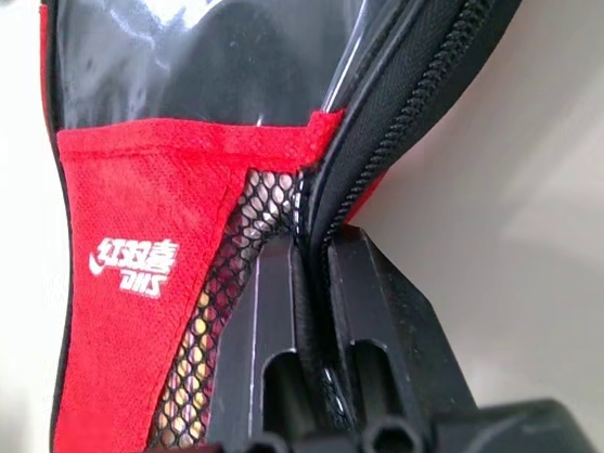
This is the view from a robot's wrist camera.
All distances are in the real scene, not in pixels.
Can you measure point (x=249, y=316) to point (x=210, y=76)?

0.068 m

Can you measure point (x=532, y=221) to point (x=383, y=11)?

0.057 m

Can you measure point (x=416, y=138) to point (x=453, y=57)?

0.016 m

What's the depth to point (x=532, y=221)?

0.097 m

